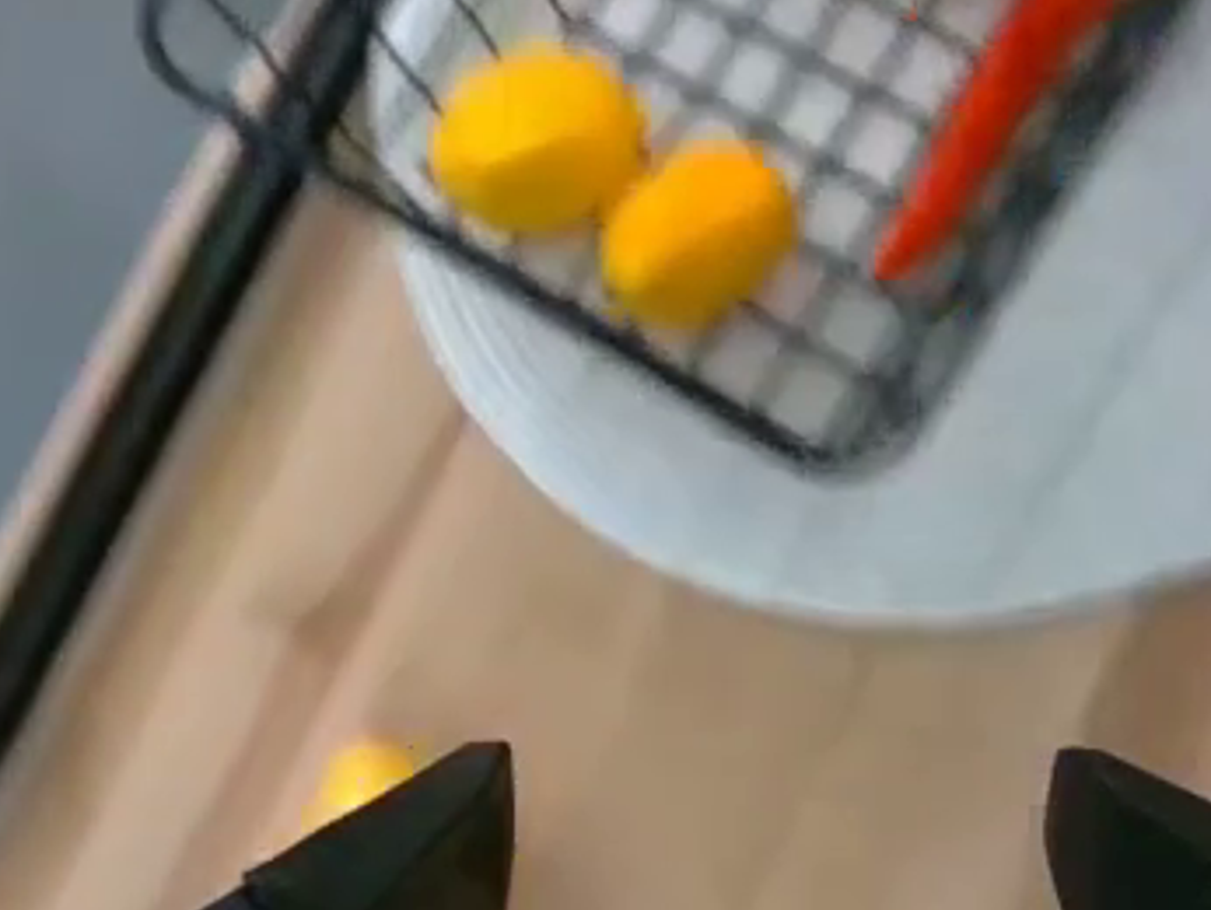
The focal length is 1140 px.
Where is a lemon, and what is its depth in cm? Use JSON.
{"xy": [540, 127], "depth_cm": 35.0}
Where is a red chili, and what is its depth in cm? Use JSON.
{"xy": [985, 110], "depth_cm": 36.0}
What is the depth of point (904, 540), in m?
0.37
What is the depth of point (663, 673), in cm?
37.3
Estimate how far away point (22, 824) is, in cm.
38.9
